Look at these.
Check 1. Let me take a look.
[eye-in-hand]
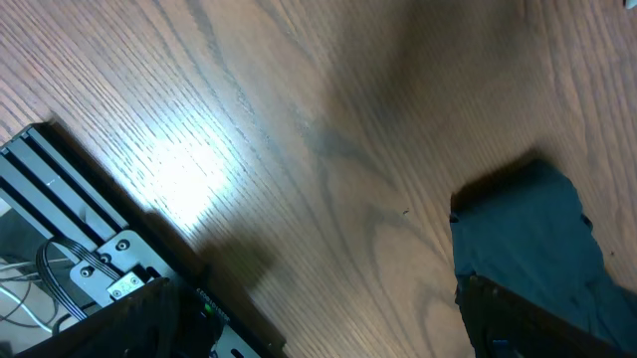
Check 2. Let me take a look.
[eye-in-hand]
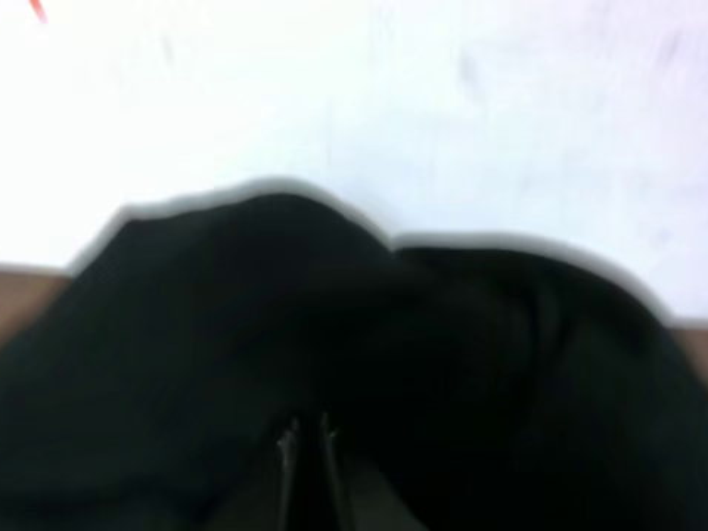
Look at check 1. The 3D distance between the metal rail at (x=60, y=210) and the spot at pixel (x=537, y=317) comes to 32.6 centimeters.
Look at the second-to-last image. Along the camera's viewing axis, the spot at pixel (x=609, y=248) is 36.5 centimeters out.
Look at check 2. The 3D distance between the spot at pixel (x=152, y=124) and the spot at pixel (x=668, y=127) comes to 21.6 centimeters.
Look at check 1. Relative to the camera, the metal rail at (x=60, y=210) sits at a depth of 26.3 centimeters.
